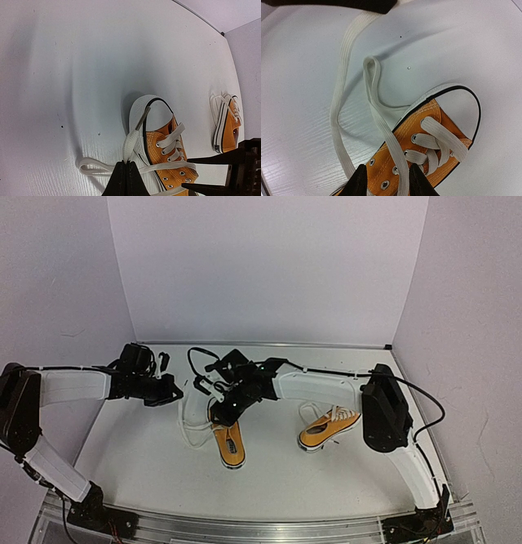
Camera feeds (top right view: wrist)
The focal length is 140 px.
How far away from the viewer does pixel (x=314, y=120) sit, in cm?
18.0 cm.
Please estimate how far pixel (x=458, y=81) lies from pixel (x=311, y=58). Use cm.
22.8 cm.
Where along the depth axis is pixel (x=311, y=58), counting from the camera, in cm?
20.0 cm.
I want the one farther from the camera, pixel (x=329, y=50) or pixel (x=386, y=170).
Pixel (x=329, y=50).
